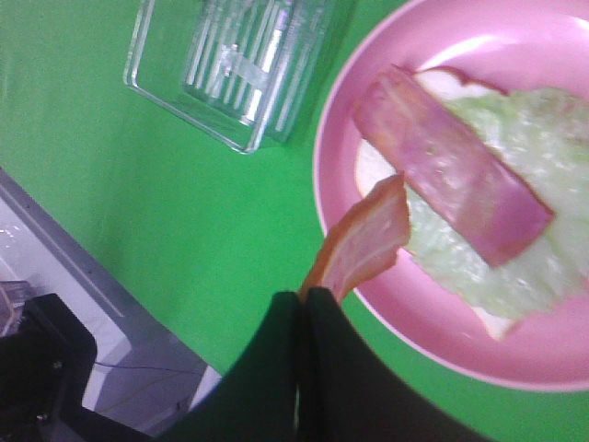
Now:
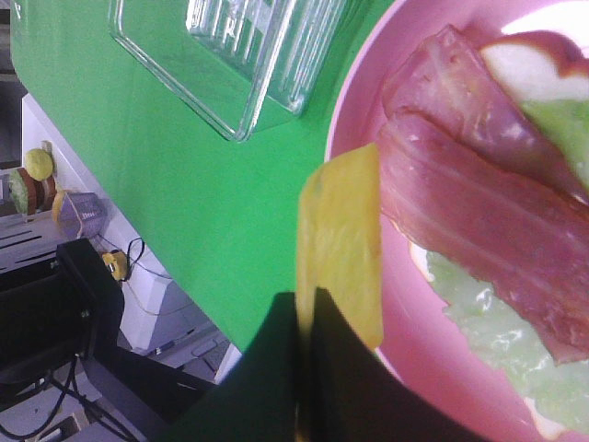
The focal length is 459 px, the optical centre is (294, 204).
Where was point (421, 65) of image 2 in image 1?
[377, 90]
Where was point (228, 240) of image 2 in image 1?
[215, 261]
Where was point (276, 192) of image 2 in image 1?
[262, 208]
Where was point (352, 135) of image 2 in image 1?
[333, 141]
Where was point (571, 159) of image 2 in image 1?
[478, 131]
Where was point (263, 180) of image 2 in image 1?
[250, 201]
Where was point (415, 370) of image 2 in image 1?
[392, 313]
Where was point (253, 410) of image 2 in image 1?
on the gripper
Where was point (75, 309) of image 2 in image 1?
[47, 360]
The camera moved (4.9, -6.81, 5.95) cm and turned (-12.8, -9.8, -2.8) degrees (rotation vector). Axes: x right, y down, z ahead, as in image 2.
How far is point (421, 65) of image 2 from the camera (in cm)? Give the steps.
Same point in image 1: (377, 90)
Lens distortion: small
Corrected for the turn = (377, 90) rotated by (12.8, 9.8, 2.8) degrees = (482, -30)
Parallax in y = -30 - 65 = -95 px
Pixels from centre = -30 - 204 = -234 px
Depth = (focal length * move down - pixels from centre * move ahead) / parallax = (459 * (-6.81) - (-234) * 5.95) / (-95) = (-3125.79 - (-1392.3)) / (-95) = -1733.49 / (-95) = 18.2 cm
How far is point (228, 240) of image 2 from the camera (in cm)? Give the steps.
Same point in image 1: (215, 261)
Lens distortion: small
Corrected for the turn = (215, 261) rotated by (12.8, 9.8, 2.8) degrees = (295, 156)
Parallax in y = 156 - 240 = -84 px
Pixels from centre = 156 - 204 = -48 px
Depth = (focal length * move down - pixels from centre * move ahead) / parallax = (459 * (-6.81) - (-48) * 5.95) / (-84) = (-3125.79 - (-285.6)) / (-84) = -2840.19 / (-84) = 33.8 cm
